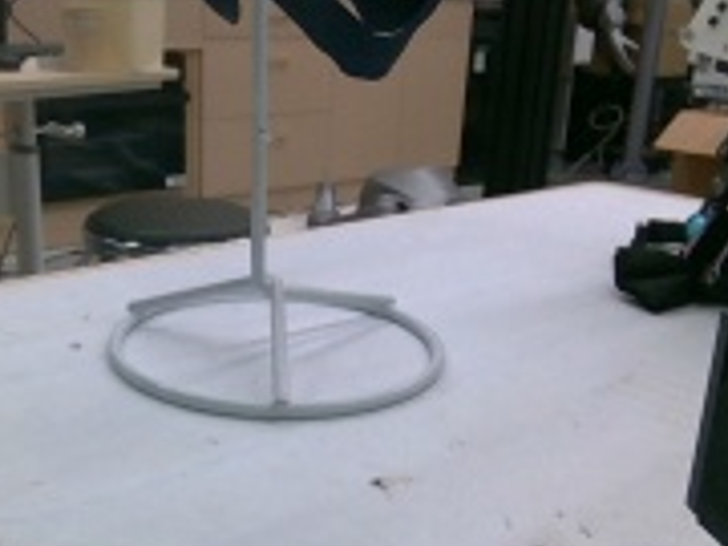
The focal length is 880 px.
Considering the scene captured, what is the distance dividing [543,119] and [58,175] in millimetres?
1791

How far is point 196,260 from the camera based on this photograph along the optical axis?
19.01 inches

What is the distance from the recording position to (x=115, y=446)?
275mm

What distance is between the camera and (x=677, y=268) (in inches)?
18.09

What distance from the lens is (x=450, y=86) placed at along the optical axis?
12.341 feet

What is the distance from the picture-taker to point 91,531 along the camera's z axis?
230 millimetres

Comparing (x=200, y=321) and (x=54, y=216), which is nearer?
(x=200, y=321)

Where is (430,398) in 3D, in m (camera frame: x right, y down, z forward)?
(0.023, 0.047, 0.330)

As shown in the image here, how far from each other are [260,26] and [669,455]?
206 mm

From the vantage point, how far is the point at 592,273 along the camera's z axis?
0.504 m

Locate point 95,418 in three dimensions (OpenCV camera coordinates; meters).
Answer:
(-0.093, 0.051, 0.294)

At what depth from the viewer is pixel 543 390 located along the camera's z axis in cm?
34.6

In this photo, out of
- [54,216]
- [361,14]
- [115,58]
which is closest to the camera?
[361,14]

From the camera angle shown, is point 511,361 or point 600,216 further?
point 600,216

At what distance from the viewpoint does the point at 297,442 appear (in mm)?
289

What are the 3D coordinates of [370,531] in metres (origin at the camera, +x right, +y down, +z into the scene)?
(0.001, 0.072, 0.243)

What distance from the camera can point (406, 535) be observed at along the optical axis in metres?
0.241

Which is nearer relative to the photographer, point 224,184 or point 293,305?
point 293,305

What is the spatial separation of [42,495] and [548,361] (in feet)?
0.700

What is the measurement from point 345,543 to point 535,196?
49.5cm

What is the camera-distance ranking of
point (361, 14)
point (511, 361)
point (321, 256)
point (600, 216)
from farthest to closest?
point (600, 216) → point (321, 256) → point (511, 361) → point (361, 14)

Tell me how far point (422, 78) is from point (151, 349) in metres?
3.401

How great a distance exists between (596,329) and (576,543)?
18.4cm
